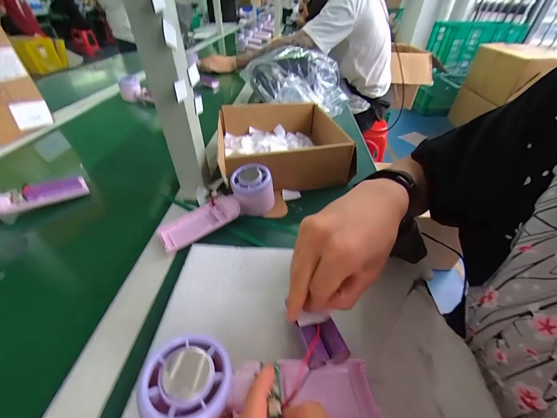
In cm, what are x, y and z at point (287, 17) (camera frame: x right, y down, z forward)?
(8.7, -183.3, 236.7)

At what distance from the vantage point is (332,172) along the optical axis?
0.399 meters

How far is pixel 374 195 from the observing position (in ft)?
0.702

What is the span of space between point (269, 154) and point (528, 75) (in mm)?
2599

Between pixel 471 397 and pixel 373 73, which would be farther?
pixel 373 73

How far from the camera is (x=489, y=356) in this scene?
0.690 ft

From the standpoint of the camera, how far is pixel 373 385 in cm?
20.1

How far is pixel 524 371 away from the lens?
0.188 m

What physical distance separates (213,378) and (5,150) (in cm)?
67.0

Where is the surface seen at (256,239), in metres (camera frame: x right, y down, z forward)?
(-0.030, 0.040, 0.328)

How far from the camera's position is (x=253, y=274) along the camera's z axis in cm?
27.6

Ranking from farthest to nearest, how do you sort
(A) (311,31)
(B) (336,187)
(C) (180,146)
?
(A) (311,31) > (B) (336,187) > (C) (180,146)

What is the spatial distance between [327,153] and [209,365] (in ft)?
0.999

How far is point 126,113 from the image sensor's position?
738mm

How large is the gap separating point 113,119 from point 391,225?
82.9 cm

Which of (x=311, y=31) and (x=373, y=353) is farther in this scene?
(x=311, y=31)

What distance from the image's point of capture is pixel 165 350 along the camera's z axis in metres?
0.166

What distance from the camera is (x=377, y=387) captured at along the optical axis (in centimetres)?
20.0

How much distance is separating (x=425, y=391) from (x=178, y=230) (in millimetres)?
299

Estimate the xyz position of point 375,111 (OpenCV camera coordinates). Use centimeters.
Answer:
(47.7, -48.0, 121.8)

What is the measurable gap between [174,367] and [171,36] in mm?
315

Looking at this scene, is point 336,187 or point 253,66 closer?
point 336,187

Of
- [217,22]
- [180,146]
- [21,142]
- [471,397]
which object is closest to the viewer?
[471,397]
